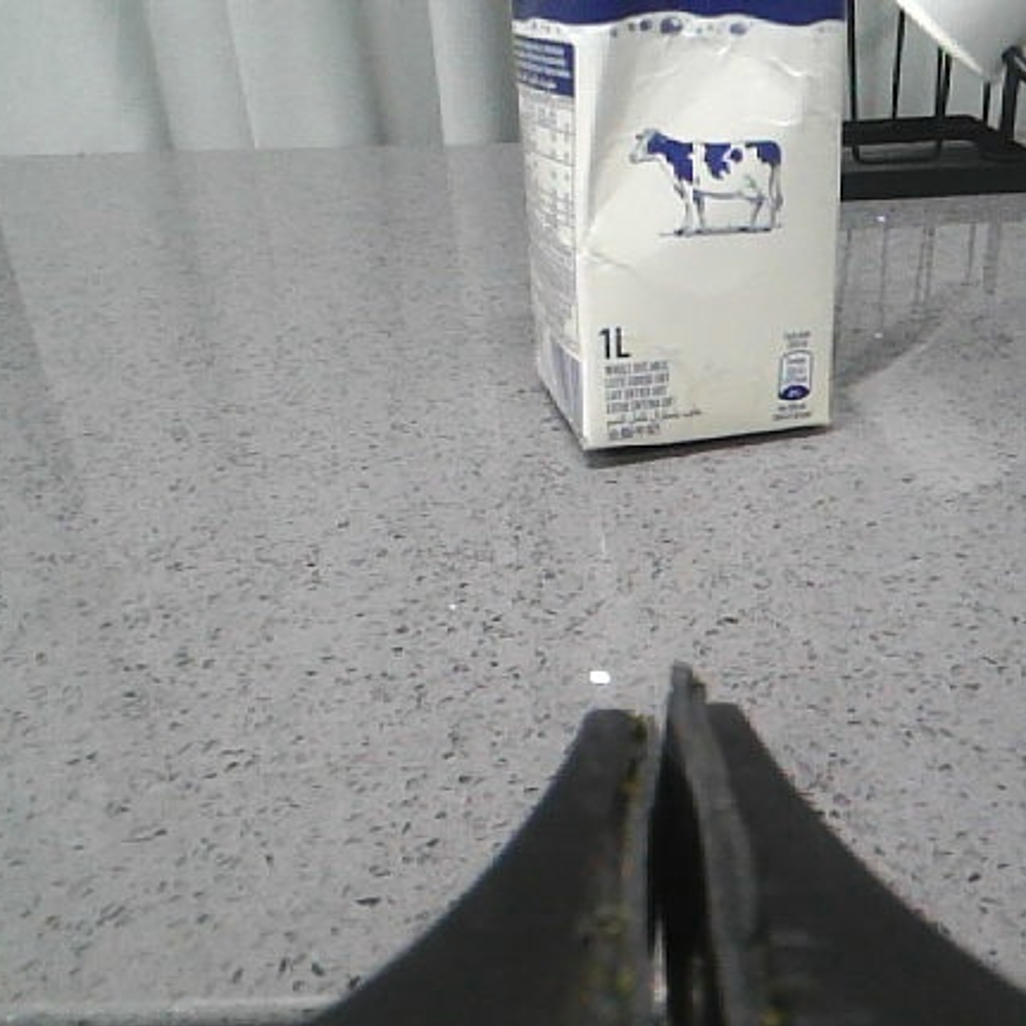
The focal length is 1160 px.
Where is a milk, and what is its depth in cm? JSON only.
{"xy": [679, 120], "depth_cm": 28.9}
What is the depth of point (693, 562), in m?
0.279
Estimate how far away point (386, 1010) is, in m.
0.065
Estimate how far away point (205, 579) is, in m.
0.279
